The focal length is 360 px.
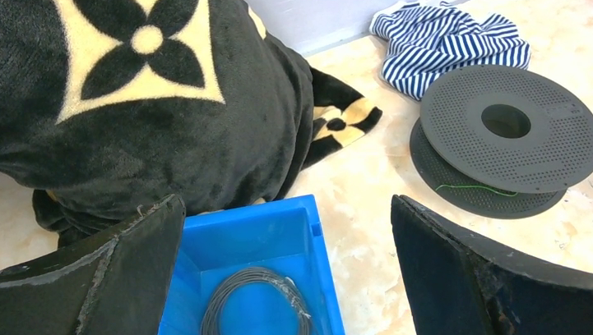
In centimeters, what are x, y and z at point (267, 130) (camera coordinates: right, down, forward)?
(-3.1, -4.0, 38.1)

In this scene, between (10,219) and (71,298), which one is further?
(10,219)

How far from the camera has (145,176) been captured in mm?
311

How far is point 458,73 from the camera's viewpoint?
1.569 feet

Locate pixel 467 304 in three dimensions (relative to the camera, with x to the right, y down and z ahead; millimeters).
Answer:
(41, 33, 87)

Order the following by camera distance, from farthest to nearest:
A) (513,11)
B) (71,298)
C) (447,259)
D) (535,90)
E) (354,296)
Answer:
(513,11) > (535,90) > (354,296) > (447,259) > (71,298)

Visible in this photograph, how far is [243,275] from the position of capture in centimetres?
40.2

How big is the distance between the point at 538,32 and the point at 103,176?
0.712 metres

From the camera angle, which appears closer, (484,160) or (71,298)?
(71,298)

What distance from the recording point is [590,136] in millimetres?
409

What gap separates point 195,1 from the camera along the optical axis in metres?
0.269

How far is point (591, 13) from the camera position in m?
0.638

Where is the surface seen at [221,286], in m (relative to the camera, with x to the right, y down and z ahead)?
(-0.084, 0.133, 0.397)

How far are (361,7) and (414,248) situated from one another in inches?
24.17

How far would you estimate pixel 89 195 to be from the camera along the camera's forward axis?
0.316 metres

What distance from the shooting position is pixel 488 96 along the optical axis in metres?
0.453

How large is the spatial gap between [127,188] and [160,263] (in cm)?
22.2

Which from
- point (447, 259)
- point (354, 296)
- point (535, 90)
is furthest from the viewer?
point (535, 90)

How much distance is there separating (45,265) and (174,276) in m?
0.285

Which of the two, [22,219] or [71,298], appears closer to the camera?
[71,298]

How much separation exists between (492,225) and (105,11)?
1.462 ft

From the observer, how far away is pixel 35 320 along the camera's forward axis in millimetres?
62

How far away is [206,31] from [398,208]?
21.7 cm
